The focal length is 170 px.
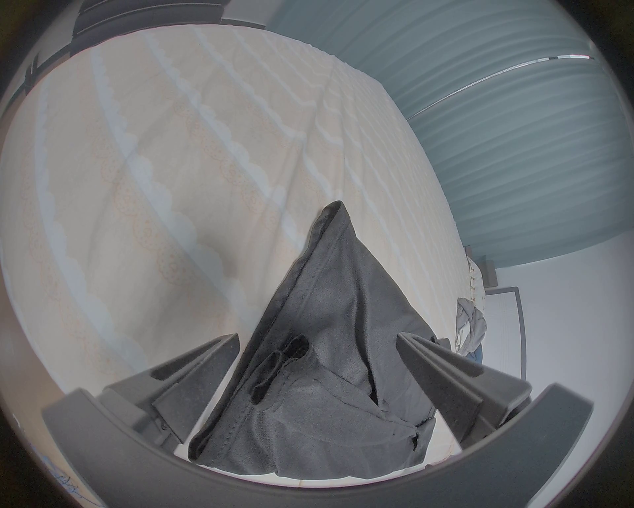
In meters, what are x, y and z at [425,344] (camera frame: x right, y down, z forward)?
(0.056, 0.046, 0.072)

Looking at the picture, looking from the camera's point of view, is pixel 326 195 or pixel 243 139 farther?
pixel 326 195

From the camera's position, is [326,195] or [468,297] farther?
[468,297]

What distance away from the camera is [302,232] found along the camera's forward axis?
15.8 centimetres

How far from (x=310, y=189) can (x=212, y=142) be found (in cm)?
10.4

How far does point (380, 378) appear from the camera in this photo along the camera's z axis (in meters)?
0.171

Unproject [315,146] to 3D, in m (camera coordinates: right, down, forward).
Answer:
(0.000, -0.137, 0.196)

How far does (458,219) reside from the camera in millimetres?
1332

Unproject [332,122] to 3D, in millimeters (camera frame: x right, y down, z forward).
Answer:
(27, -212, 234)

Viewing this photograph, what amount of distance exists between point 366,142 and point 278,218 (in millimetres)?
274

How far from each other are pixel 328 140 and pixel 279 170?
0.116 metres

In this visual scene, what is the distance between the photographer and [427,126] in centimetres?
94.3

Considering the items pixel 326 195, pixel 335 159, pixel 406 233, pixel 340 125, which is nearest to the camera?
pixel 326 195

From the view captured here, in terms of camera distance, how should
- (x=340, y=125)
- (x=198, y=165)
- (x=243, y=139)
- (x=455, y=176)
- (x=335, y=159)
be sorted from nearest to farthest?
(x=198, y=165) < (x=243, y=139) < (x=335, y=159) < (x=340, y=125) < (x=455, y=176)

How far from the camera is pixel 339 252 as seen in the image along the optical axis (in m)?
0.163

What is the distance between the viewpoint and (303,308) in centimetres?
13.6

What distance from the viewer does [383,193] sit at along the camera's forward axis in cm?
28.6

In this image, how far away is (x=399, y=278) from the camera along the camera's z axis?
0.262 m

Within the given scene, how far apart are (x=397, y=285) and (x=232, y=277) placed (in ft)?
0.706

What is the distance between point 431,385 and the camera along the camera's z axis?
5.6 cm

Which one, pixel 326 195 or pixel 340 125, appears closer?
pixel 326 195

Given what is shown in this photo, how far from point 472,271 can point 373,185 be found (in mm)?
1491

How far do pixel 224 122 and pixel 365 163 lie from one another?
22.4cm
